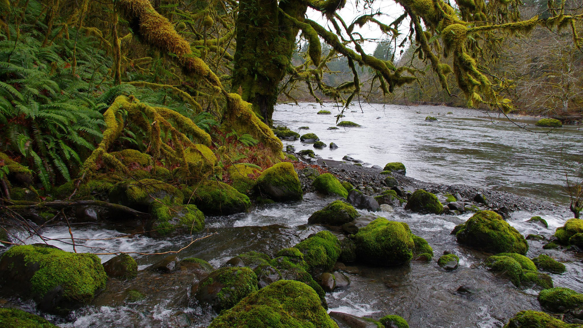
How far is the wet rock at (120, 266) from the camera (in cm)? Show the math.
Opposite edges: (103, 266), (137, 266)
Real size ≈ 37.7 cm
Size in pixels = 137 − 103 = 34 px
Focal length ≈ 300 px
Distance = focal length × real size / size in pixels = 300 × 37.7 / 34 = 332.6 cm
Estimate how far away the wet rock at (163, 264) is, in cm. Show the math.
Opposite edges: (149, 269), (175, 255)
Real size ≈ 34.6 cm
Size in pixels = √((175 − 149)² + (269 − 255)²) = 30 px
Distance = focal length × real size / size in pixels = 300 × 34.6 / 30 = 346.0 cm
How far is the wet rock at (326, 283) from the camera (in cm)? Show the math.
Opposite edges: (326, 272), (326, 292)
Real size ≈ 24.2 cm
Size in pixels = 292 − 272 = 20 px
Distance = focal length × real size / size in pixels = 300 × 24.2 / 20 = 363.0 cm
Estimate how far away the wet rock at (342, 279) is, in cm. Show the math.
Opposite edges: (338, 271), (340, 287)
Real size ≈ 20.9 cm
Size in pixels = √((340 − 338)² + (287 − 271)²) = 16 px
Distance = focal length × real size / size in pixels = 300 × 20.9 / 16 = 391.9 cm
